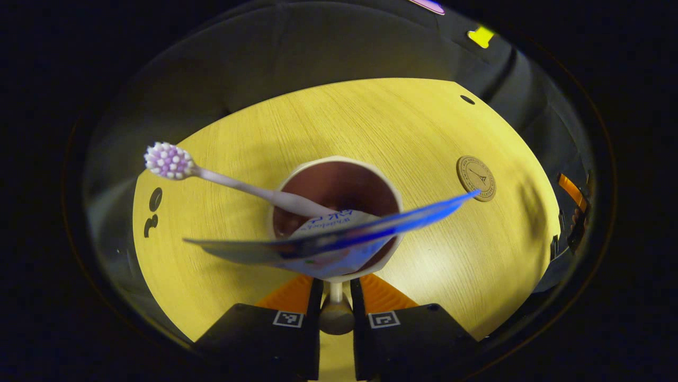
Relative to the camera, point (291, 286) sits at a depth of 4 in.
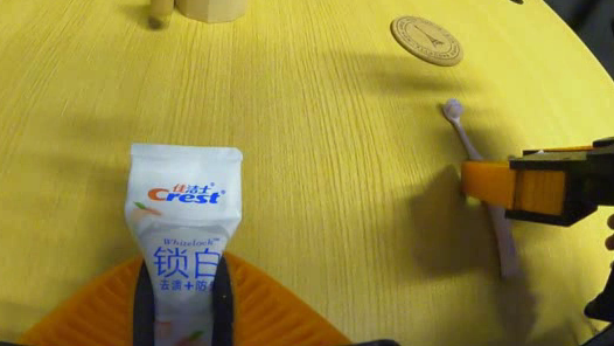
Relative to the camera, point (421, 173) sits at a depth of 11 in.
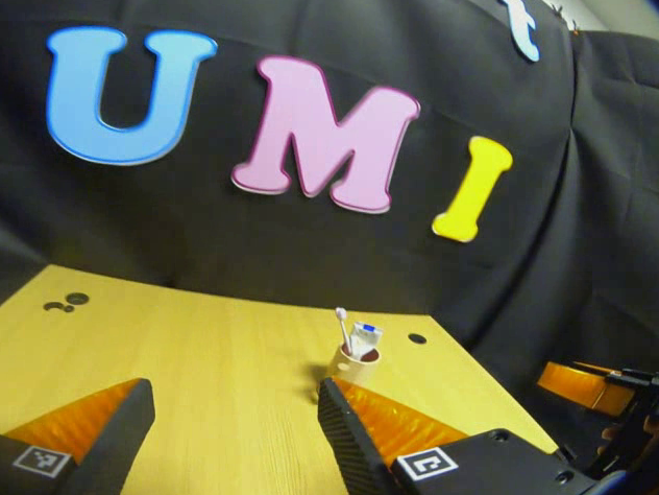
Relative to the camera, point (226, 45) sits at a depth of 19 in.
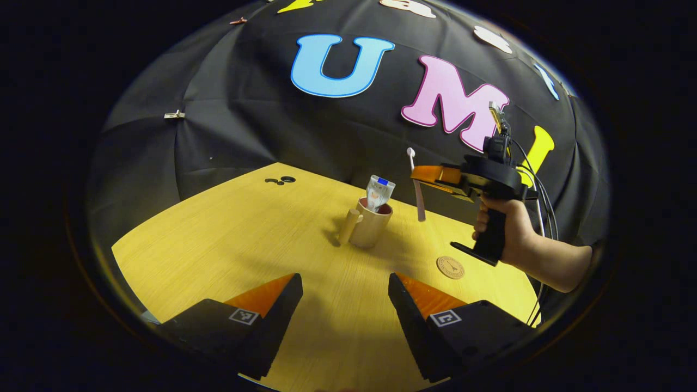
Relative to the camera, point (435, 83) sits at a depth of 14 in.
